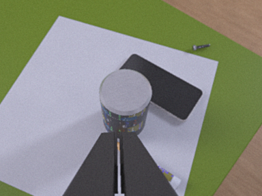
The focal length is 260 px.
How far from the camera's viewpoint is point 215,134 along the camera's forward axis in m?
0.45

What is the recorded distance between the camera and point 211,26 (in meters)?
1.45

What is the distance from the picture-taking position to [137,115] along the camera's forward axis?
357 millimetres

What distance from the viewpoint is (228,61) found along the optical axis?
52.4 cm

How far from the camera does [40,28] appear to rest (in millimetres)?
550

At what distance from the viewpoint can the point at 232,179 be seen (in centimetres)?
107.1

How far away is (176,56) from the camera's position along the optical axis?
0.53m
